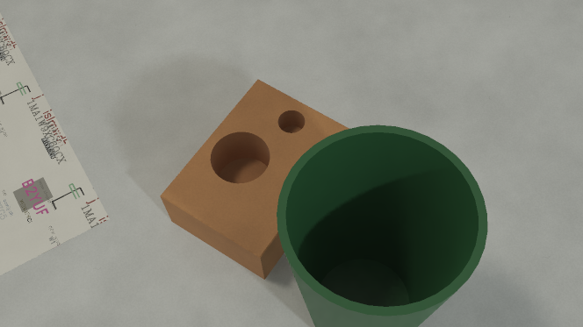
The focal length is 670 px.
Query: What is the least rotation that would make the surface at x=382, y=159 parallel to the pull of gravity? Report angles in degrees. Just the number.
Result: 6
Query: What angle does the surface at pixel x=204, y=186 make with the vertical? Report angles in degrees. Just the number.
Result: 90
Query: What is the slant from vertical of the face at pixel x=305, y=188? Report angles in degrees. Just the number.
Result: 6
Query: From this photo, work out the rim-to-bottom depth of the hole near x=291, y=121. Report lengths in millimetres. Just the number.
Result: 14
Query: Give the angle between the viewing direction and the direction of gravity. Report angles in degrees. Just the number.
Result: 30
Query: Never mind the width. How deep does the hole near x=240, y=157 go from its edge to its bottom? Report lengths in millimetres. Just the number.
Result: 25
